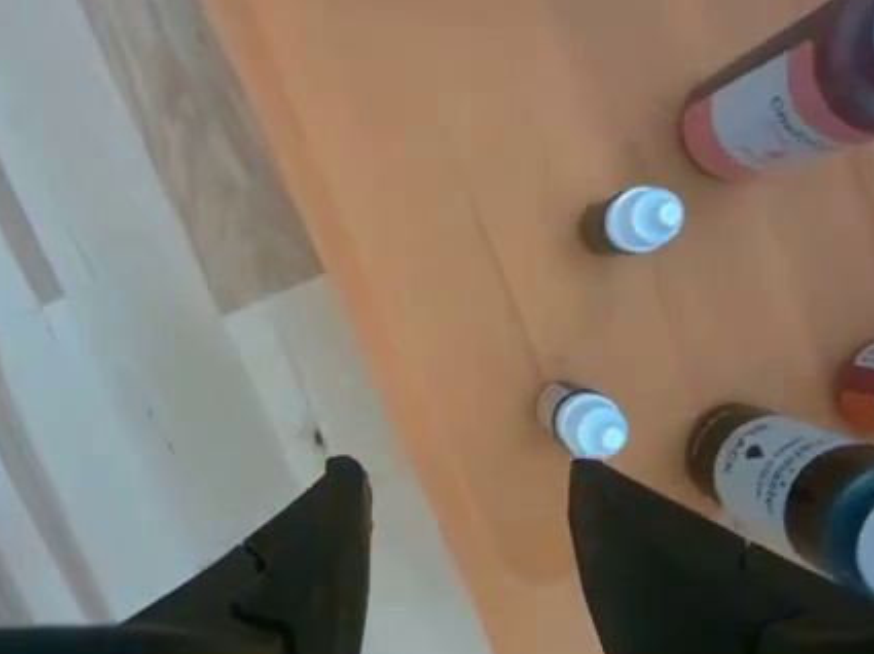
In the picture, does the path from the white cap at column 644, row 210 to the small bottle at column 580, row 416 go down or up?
down
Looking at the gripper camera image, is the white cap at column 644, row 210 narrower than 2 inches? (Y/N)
Y
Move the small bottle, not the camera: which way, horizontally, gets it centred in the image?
left
